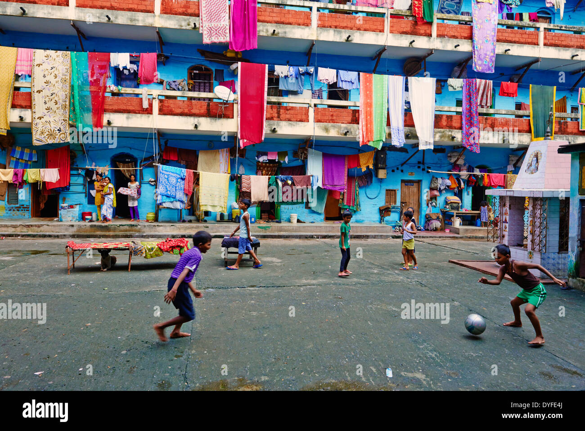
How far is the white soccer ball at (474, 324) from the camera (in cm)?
477.7
